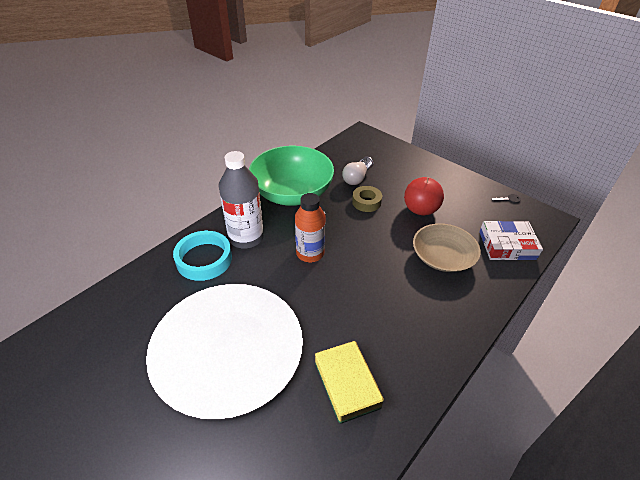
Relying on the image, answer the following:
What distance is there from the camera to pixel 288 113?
9.457 feet

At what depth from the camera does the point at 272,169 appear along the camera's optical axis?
919 millimetres

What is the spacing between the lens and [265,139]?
2.66 metres

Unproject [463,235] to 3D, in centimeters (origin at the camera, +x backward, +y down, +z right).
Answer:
(-78.8, -0.8, 25.4)

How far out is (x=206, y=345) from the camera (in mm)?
641

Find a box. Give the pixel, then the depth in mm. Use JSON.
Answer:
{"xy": [510, 240], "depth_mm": 768}

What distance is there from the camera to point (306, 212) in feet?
2.29

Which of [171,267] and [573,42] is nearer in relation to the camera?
[171,267]

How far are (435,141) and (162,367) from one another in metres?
1.05

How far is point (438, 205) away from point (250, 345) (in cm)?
42.3

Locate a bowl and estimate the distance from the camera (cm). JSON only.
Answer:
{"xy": [291, 173], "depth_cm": 92.9}

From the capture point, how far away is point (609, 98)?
0.99 metres

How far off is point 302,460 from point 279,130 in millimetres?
2402

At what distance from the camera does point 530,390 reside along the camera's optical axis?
1.55 meters

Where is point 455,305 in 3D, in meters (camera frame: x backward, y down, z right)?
(-0.702, 0.103, 0.214)

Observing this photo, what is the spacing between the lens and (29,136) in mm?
2653

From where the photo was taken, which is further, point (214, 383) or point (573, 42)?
point (573, 42)

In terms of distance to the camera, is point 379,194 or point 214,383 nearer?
point 214,383

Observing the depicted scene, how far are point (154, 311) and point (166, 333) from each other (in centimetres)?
5.9
